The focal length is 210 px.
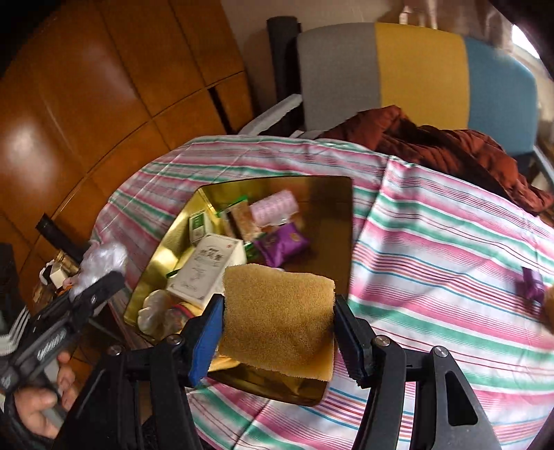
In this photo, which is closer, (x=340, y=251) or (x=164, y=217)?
(x=340, y=251)

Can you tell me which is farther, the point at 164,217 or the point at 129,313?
the point at 164,217

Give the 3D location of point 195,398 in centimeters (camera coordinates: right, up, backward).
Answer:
(-9.6, -18.7, -19.2)

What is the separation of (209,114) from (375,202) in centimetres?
110.8

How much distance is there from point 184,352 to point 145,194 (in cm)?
66.3

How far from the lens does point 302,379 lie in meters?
0.19

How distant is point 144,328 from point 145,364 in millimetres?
227

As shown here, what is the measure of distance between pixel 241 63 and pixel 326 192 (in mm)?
1335

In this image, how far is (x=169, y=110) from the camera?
805 millimetres

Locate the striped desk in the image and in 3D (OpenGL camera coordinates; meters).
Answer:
(432, 242), at (0.216, 0.000, -0.236)

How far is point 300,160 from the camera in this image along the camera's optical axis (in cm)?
42.6

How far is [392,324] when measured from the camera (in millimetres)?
194

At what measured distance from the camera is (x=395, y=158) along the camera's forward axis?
14.50 inches

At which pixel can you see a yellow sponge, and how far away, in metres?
(277, 315), 0.100 metres

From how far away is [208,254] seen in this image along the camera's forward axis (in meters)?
0.24

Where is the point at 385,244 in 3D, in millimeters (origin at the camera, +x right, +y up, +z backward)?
(150, -2, -265)

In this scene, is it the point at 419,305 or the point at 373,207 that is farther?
the point at 373,207

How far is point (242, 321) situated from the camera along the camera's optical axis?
101 millimetres

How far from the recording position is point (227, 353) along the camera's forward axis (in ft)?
0.32
